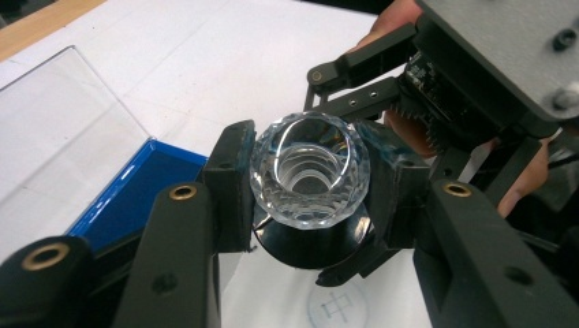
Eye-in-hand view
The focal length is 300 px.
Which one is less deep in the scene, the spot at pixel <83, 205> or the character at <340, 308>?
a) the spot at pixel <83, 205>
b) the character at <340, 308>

b)

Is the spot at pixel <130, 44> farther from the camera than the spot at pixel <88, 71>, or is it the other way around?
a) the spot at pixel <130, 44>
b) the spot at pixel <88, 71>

a)

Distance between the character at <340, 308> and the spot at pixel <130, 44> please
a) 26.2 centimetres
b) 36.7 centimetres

b)

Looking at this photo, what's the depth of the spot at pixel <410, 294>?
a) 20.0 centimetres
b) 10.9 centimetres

a)

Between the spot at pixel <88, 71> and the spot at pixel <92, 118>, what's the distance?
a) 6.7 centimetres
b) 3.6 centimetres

a)

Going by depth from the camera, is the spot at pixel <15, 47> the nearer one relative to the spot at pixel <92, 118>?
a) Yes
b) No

b)

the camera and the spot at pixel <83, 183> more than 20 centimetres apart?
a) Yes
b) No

a)

